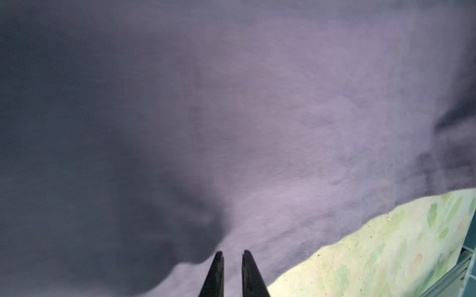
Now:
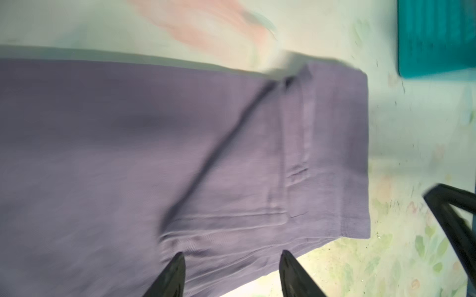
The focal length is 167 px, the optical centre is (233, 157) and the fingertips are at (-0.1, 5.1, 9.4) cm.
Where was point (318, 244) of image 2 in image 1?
[304, 257]
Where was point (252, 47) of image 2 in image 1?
out of view
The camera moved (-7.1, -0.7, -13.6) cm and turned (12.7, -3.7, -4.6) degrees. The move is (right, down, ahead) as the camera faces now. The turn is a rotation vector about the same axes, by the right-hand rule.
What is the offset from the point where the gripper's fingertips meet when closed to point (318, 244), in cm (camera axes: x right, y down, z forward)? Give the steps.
Same point in image 1: (304, 257)
Lens distortion: small
Without the rotation = (304, 257) rotated by (-12.7, 3.7, 4.6) degrees = (321, 329)
Disparity in y = 329 - 244 = 85 px
Pixels from centre = 329 - 157 = 172 px
Depth = (focal length * move down - pixels from centre * move ahead) / disparity = (167 * (-0.7) - 172 * (-13.6)) / 85 = (-116.9 - (-2339.2)) / 85 = 2222.3 / 85 = 26.1 cm
Right of the camera ≈ 13.5 cm
Down from the camera ≈ 12.7 cm
From the fingertips = (right, down, depth) - fingertips = (13.5, 12.7, 26.1) - (-0.1, 5.1, 9.4) = (13.6, 7.6, 16.7) cm
Between the fingers? no
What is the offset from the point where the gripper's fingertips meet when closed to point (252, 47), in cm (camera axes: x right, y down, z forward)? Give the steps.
Same point in image 1: out of view, so can't triangulate
Depth by eye ≈ 21.6 cm
Right of the camera ≈ 2.5 cm
Down from the camera ≈ -13.4 cm
From the fingertips = (right, down, depth) - fingertips = (2.5, -13.4, 21.6) - (-0.1, 5.1, 9.4) = (2.6, -18.5, 12.2) cm
Between the fingers? no
